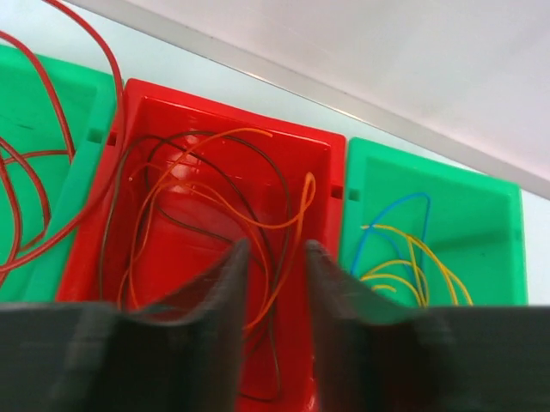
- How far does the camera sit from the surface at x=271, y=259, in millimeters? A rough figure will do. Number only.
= 232
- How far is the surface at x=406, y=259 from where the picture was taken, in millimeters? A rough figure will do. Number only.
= 261
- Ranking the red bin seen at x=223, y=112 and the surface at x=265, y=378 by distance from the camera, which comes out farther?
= surface at x=265, y=378
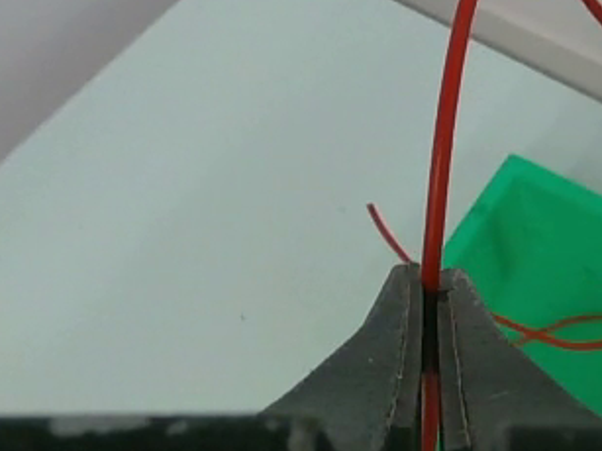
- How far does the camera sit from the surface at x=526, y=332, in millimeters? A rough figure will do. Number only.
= 399
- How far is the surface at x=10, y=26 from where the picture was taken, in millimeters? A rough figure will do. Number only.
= 617
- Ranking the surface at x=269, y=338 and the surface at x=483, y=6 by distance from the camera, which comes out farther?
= surface at x=483, y=6
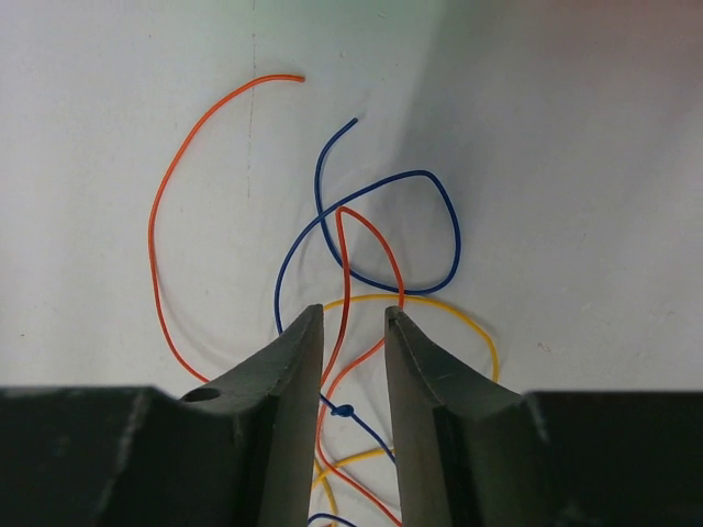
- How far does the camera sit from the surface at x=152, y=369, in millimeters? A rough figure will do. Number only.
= 227
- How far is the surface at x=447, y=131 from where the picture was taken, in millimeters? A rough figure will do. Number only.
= 152
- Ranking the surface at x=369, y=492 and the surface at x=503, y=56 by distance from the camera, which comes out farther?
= surface at x=369, y=492
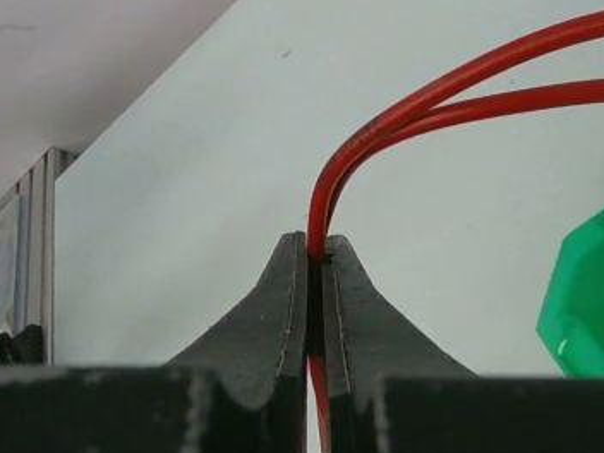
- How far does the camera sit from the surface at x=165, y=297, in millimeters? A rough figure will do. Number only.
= 525
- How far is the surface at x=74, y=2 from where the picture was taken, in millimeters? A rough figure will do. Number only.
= 606
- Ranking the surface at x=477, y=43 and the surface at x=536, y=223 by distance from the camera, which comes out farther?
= surface at x=477, y=43
